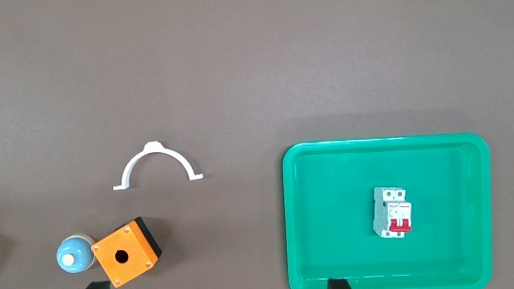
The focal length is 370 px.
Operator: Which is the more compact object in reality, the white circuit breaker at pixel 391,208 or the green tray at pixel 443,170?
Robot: The white circuit breaker
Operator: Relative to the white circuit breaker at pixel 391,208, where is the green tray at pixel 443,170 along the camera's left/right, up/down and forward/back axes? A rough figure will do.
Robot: Right 11cm, up 5cm, forward 6cm
